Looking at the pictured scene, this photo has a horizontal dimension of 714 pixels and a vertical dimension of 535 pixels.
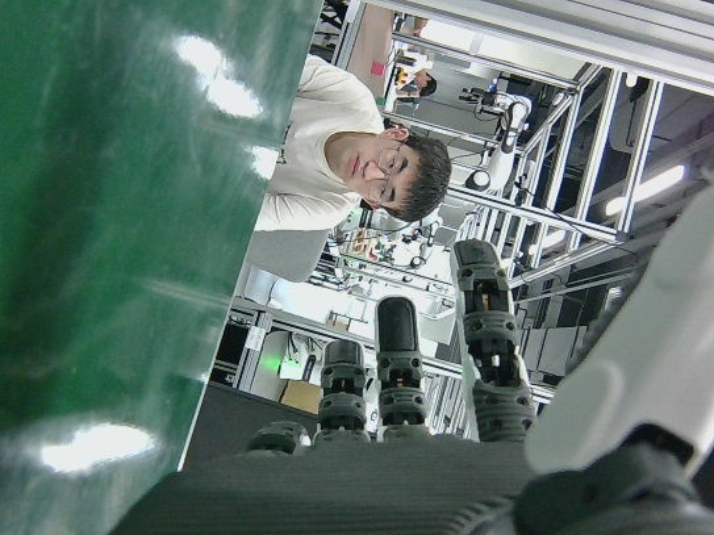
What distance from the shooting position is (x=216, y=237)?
210mm

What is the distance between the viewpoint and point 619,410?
3.33 inches

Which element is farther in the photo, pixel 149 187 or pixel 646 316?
pixel 149 187

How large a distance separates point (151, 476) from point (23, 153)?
0.485 feet

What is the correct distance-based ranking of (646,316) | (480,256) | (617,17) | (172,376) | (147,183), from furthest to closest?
(617,17) → (480,256) → (172,376) → (147,183) → (646,316)

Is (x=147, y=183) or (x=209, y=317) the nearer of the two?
(x=147, y=183)

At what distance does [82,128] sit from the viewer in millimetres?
113

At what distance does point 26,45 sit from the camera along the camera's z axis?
0.329 feet

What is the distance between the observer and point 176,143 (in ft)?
0.501

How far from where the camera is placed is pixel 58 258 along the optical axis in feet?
0.380

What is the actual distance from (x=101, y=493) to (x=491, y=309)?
0.143 metres

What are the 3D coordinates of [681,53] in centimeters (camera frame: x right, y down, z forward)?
(26.7, -17.6, 50.4)

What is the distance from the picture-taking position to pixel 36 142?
0.103 m

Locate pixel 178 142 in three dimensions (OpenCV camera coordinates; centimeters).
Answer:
(-4.5, -3.1, 15.3)

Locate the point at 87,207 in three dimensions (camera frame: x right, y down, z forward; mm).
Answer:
(-53, -12, 121)

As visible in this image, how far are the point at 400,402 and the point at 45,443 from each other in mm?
157

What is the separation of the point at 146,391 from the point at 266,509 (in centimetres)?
10.9

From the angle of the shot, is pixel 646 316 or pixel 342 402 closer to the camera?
pixel 646 316

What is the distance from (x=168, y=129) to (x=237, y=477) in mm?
86

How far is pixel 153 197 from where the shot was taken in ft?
0.486

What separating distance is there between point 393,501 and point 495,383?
0.428ft

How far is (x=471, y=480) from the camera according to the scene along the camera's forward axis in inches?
3.86

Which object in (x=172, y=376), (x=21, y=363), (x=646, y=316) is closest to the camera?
(x=646, y=316)
